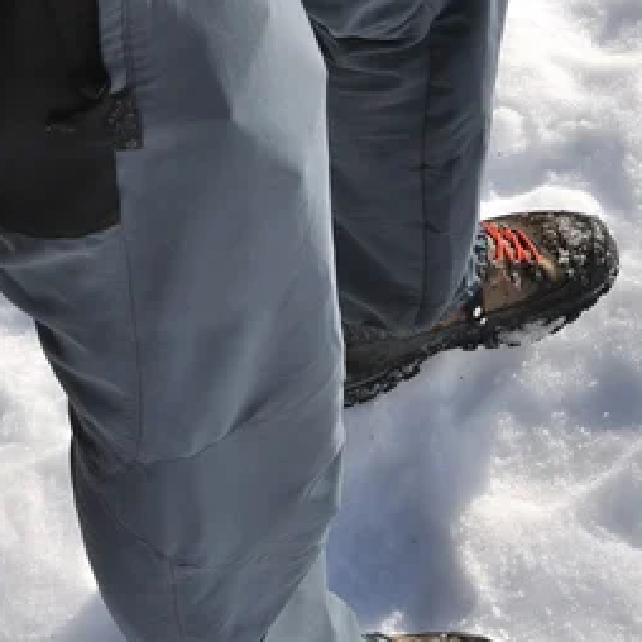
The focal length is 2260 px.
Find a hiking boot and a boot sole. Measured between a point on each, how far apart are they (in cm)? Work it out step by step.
Hiking boot: pixel (499, 296), depth ~ 185.1 cm
Boot sole: pixel (481, 337), depth ~ 186.1 cm
Gap across the image ~ 3.7 cm
Depth gap = 186.1 - 185.1 = 1.0 cm
Straight-line distance = sqrt(gap across the image**2 + depth gap**2) = sqrt(3.7**2 + 1.0**2) = 3.8 cm
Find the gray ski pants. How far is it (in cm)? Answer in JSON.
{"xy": [264, 190], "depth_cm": 131.9}
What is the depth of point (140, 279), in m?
1.306
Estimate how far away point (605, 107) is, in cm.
204.5
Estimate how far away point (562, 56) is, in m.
2.130
